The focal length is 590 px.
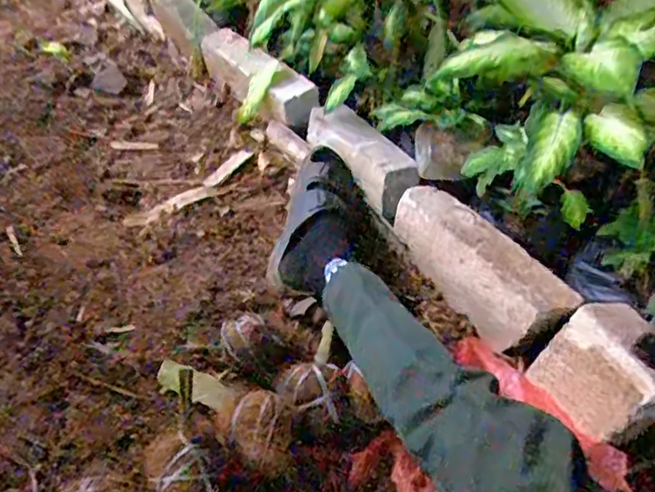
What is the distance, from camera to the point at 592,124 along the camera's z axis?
724 mm

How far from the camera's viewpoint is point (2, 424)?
72.1 cm

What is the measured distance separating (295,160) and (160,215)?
0.880 feet

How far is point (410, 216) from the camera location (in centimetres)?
91.8

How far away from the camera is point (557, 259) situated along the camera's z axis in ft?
2.948

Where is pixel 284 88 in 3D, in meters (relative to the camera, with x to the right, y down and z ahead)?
(-0.082, -0.300, 1.132)

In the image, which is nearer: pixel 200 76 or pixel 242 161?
pixel 242 161

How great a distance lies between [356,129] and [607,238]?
17.50 inches

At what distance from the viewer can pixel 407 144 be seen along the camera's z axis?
40.44 inches

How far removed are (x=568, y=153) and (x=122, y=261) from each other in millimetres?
700

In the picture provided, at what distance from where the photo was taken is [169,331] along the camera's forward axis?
0.866m

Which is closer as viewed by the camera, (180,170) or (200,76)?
(180,170)

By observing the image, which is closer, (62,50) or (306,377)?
(306,377)

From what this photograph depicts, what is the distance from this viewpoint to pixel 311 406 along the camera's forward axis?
0.715 meters

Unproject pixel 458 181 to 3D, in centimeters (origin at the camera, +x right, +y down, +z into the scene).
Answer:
(20.9, -10.3, 94.6)

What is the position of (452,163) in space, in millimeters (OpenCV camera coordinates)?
(196, -129, 932)

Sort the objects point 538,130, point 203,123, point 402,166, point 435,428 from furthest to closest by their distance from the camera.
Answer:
1. point 203,123
2. point 402,166
3. point 538,130
4. point 435,428

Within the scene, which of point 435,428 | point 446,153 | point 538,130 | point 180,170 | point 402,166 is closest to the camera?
point 435,428

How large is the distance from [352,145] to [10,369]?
2.046 ft

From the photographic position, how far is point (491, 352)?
2.773 ft

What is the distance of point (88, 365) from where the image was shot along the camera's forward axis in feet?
2.635

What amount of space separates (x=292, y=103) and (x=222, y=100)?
0.843 ft

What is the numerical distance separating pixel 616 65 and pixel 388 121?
1.316ft
